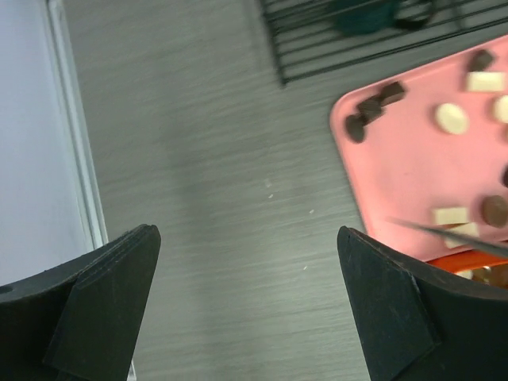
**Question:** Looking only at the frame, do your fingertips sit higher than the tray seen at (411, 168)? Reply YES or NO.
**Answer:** NO

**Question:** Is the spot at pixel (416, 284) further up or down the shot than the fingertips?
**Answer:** down

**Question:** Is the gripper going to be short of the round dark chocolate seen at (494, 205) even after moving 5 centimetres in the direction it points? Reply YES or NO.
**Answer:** YES

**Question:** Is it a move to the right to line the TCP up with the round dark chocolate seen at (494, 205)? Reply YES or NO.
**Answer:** YES

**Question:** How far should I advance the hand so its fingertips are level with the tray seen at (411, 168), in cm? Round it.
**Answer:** 18

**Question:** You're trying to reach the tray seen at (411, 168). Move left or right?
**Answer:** right

